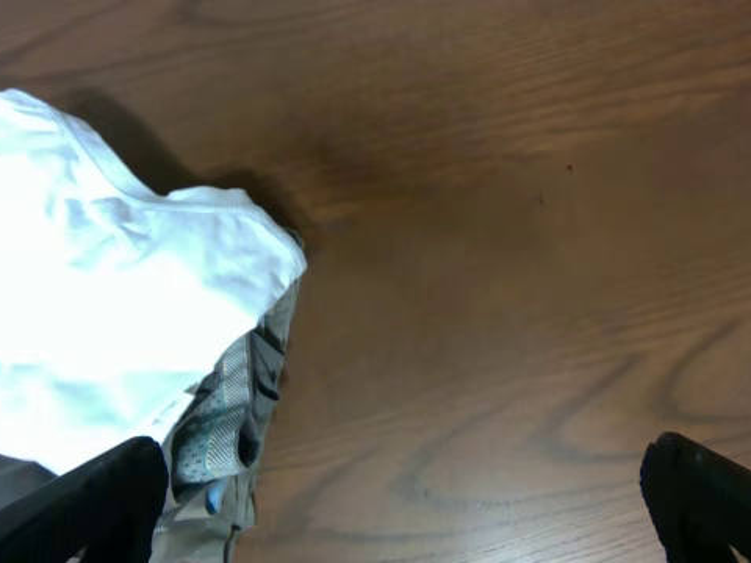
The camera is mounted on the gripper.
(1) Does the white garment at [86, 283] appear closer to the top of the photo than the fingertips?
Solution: yes
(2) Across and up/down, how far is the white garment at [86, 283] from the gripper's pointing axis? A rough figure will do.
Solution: left: 20 cm / down: 7 cm
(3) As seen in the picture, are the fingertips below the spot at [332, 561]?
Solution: no
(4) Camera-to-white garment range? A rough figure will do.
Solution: 31 cm
